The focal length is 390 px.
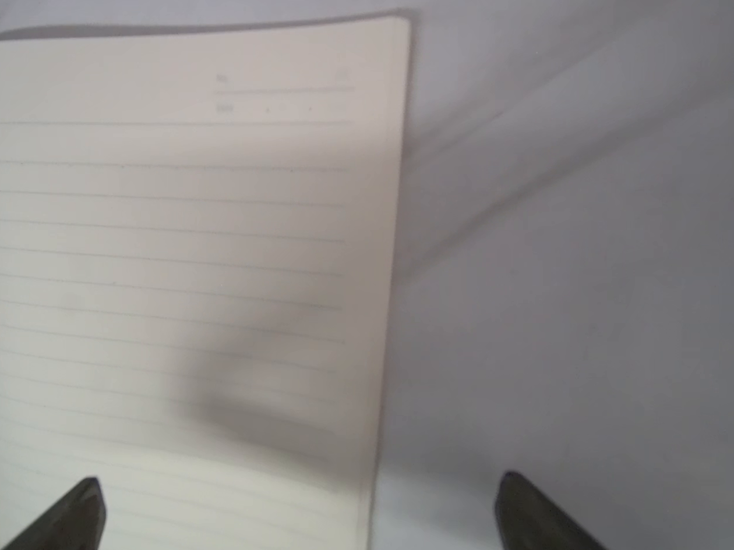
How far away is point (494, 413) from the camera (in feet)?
0.348

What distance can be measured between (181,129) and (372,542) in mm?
121

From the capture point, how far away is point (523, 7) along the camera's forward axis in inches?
3.70

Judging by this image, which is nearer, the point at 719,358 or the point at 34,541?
the point at 34,541

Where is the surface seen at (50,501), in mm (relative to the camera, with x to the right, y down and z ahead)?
(-117, 78, 123)

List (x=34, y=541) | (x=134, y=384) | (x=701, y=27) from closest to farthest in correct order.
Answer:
(x=34, y=541), (x=701, y=27), (x=134, y=384)

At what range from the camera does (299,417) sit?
0.109 metres

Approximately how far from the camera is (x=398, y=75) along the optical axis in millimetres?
94

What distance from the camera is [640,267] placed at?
9.9 cm

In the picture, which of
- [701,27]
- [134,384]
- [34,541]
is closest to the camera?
[34,541]

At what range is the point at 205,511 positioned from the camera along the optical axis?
4.61 inches

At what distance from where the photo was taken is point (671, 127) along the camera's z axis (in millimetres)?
95

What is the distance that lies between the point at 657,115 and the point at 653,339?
45 mm

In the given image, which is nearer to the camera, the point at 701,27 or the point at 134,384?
the point at 701,27

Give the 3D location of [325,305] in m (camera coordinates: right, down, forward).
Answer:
(-0.012, 0.008, 0.104)

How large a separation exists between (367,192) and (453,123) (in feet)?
0.078

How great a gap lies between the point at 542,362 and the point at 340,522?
2.72 inches

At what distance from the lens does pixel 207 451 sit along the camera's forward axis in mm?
114

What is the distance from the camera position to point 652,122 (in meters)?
0.095

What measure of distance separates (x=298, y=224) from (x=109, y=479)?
108 millimetres

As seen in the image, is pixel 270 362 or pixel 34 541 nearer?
pixel 34 541

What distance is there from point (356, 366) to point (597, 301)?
58 mm

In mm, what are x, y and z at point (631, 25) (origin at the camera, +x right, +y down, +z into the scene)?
(52, -47, 93)
